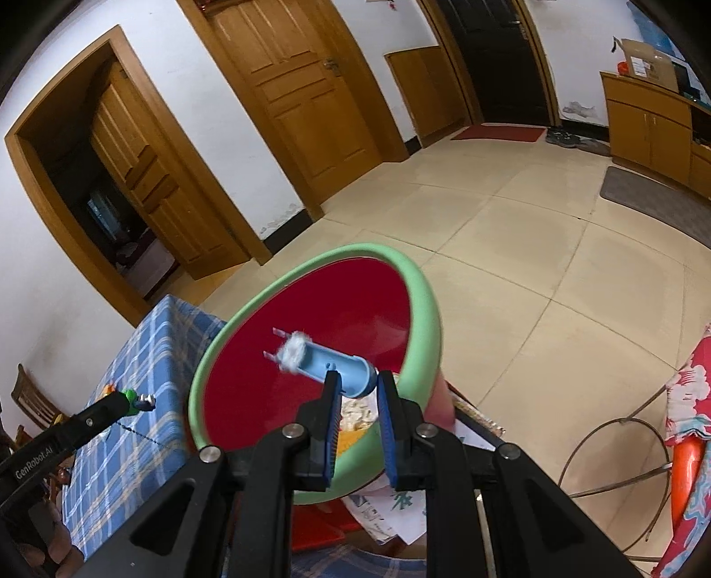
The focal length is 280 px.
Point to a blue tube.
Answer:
(332, 367)

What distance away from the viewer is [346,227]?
1.55 m

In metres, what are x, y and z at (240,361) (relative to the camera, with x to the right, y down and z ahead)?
(-0.134, 0.083, 0.293)

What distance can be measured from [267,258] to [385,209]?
78.9cm

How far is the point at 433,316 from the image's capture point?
168 millimetres

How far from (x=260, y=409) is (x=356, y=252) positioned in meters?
0.22

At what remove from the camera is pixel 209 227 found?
1.69 meters

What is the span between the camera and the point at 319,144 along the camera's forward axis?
1.80m

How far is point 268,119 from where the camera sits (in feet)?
4.47

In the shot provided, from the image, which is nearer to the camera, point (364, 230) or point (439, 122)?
point (364, 230)

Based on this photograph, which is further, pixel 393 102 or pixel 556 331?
pixel 393 102

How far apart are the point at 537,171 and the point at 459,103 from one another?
1.43 metres

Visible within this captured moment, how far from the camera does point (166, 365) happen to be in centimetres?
26.2

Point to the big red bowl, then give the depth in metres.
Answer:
[311, 312], 0.333 metres

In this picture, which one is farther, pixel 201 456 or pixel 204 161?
pixel 204 161

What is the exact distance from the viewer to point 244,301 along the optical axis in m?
1.47

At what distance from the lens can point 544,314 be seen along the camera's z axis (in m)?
0.67

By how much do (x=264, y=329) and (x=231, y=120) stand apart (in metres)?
1.50

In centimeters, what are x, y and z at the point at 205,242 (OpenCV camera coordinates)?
(-111.5, -36.4, 180.8)
